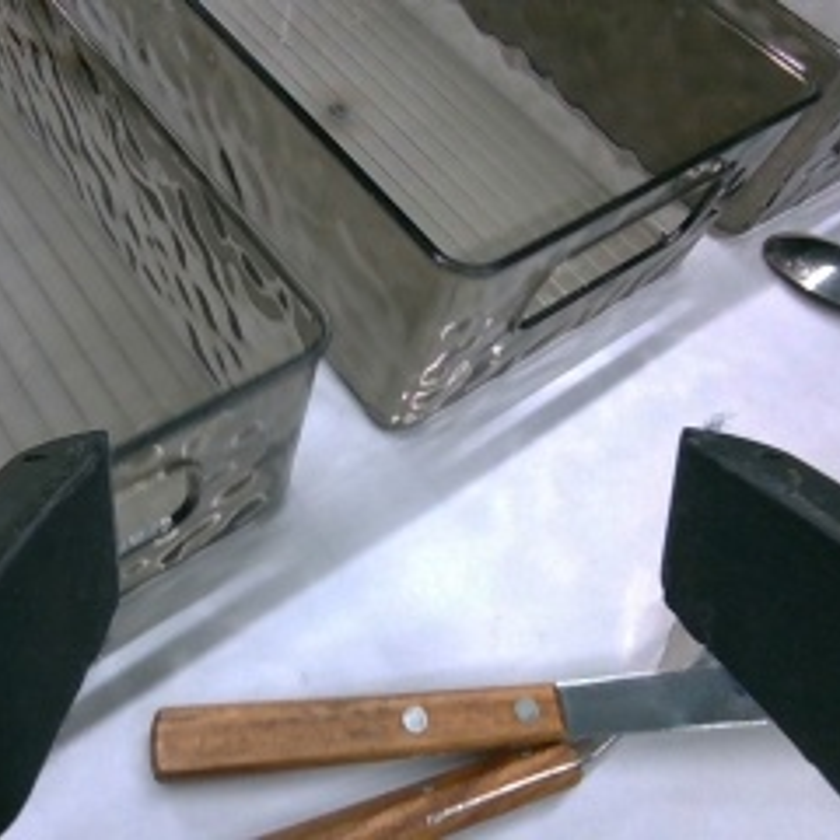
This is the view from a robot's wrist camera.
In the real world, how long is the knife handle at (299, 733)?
9.7 cm.
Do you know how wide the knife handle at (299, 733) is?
It's about 1.4 cm across.
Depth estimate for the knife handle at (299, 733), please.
Its depth is about 17.6 cm.
